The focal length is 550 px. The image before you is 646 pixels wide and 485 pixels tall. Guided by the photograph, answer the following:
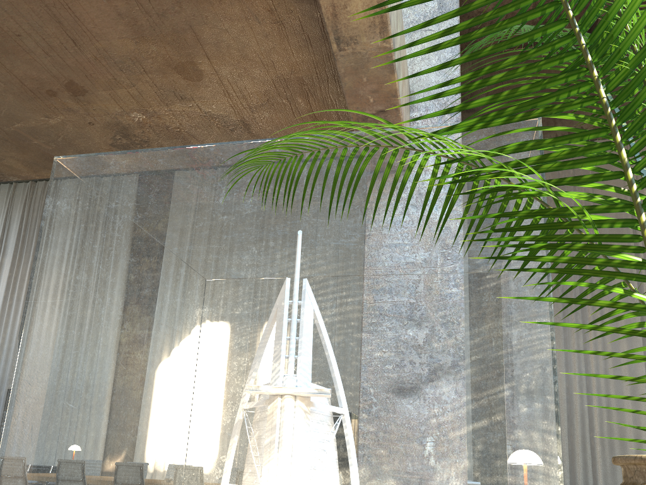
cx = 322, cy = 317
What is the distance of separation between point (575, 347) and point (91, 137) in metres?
10.3

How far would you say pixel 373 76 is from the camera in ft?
10.7

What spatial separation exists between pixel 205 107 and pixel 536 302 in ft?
165

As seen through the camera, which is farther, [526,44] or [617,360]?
[526,44]

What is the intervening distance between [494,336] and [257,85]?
56.9 metres

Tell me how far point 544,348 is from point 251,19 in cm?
5148

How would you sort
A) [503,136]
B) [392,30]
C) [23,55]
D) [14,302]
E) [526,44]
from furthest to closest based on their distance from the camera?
[503,136], [14,302], [526,44], [23,55], [392,30]

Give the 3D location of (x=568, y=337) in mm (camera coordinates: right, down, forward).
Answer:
(5175, 422, 11705)

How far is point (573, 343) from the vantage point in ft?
38.2

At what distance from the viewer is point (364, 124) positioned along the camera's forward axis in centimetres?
45

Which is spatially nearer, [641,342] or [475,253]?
[641,342]

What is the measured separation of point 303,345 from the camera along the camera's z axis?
37460 mm

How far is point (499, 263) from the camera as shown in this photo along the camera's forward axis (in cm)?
5727

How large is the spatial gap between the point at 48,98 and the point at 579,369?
35.3 feet

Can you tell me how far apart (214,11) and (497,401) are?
6035 cm

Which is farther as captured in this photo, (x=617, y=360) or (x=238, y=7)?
(x=617, y=360)

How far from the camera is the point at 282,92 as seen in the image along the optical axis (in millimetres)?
4265

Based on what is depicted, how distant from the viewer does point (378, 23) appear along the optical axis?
288cm

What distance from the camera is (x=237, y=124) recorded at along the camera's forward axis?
470 centimetres

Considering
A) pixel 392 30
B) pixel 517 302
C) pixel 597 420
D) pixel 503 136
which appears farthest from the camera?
pixel 503 136

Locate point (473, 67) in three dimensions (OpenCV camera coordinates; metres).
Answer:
(3.84, -6.37, 14.16)

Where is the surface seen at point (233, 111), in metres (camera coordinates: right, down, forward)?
(-0.73, -1.68, 4.53)

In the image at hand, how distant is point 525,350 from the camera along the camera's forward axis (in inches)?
1947
